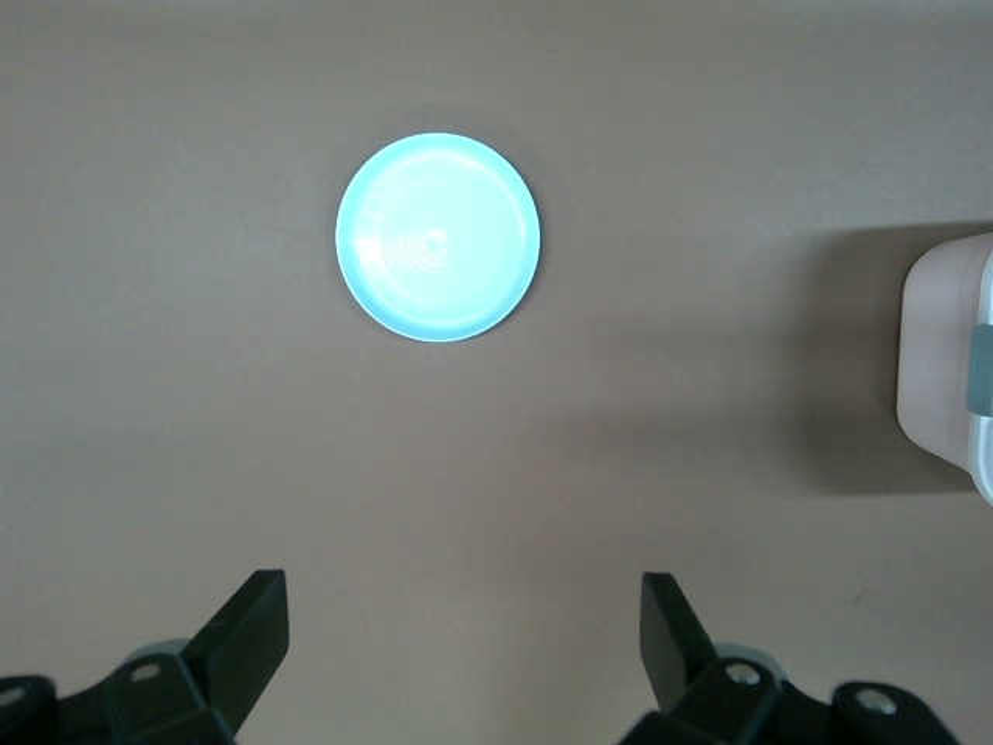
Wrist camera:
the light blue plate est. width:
18 centimetres
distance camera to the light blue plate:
55 centimetres
